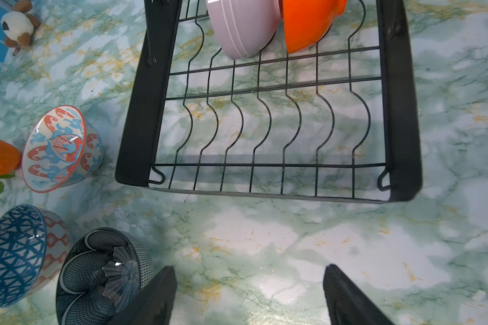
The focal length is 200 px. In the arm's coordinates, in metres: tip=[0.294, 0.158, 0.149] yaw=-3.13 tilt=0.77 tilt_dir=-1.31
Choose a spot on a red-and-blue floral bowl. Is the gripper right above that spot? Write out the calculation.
Red-and-blue floral bowl: pixel (55, 148)
Spot straight below the gripper: (273, 246)
Gap right in the picture ~ -0.349 m
Gap up in the picture ~ 0.133 m
Picture right, in the arm's axes = (cos(yaw), sin(yaw)) = (cos(-3.13), sin(-3.13)) = (-1.000, -0.012)
Picture up, in the arm's axes = (-sin(yaw), cos(yaw)) = (0.012, -1.000)
Move = gap right * picture right + gap up * picture up = -0.349 * (-1.000, -0.012) + 0.133 * (0.012, -1.000) = (0.351, -0.129) m
New position = tip + move = (0.294, 0.158) + (0.351, -0.129) = (0.645, 0.029) m
Length of the move = sqrt(0.351**2 + (-0.129)**2) = 0.374 m
Lined up (within 0.02 m)? 0.374 >= 0.02, so no
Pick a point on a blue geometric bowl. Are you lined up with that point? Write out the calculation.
Blue geometric bowl: pixel (13, 254)
Spot straight below the gripper: (273, 246)
Gap right in the picture ~ -0.364 m
Gap up in the picture ~ -0.017 m
Picture right, in the arm's axes = (cos(yaw), sin(yaw)) = (cos(-3.13), sin(-3.13)) = (-1.000, -0.012)
Picture up, in the arm's axes = (-sin(yaw), cos(yaw)) = (0.012, -1.000)
Move = gap right * picture right + gap up * picture up = -0.364 * (-1.000, -0.012) + (-0.017) * (0.012, -1.000) = (0.364, 0.021) m
New position = tip + move = (0.294, 0.158) + (0.364, 0.021) = (0.658, 0.179) m
Length of the move = sqrt(0.364**2 + 0.021**2) = 0.365 m
Lined up (within 0.02 m)? 0.365 >= 0.02, so no
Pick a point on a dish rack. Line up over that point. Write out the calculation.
Dish rack: pixel (147, 115)
Spot straight below the gripper: (273, 246)
Gap right in the picture ~ -0.153 m
Gap up in the picture ~ 0.151 m
Picture right, in the arm's axes = (cos(yaw), sin(yaw)) = (cos(-3.13), sin(-3.13)) = (-1.000, -0.012)
Picture up, in the arm's axes = (-sin(yaw), cos(yaw)) = (0.012, -1.000)
Move = gap right * picture right + gap up * picture up = -0.153 * (-1.000, -0.012) + 0.151 * (0.012, -1.000) = (0.155, -0.149) m
New position = tip + move = (0.294, 0.158) + (0.155, -0.149) = (0.449, 0.009) m
Length of the move = sqrt(0.155**2 + (-0.149)**2) = 0.215 m
Lined up to begin with (within 0.02 m)? 0.215 >= 0.02, so no
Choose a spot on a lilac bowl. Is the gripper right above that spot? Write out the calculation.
Lilac bowl: pixel (244, 23)
Spot straight below the gripper: (273, 246)
Gap right in the picture ~ -0.014 m
Gap up in the picture ~ 0.208 m
Picture right, in the arm's axes = (cos(yaw), sin(yaw)) = (cos(-3.13), sin(-3.13)) = (-1.000, -0.012)
Picture up, in the arm's axes = (-sin(yaw), cos(yaw)) = (0.012, -1.000)
Move = gap right * picture right + gap up * picture up = -0.014 * (-1.000, -0.012) + 0.208 * (0.012, -1.000) = (0.016, -0.208) m
New position = tip + move = (0.294, 0.158) + (0.016, -0.208) = (0.310, -0.050) m
Length of the move = sqrt(0.016**2 + (-0.208)**2) = 0.209 m
Lined up (within 0.02 m)? 0.209 >= 0.02, so no
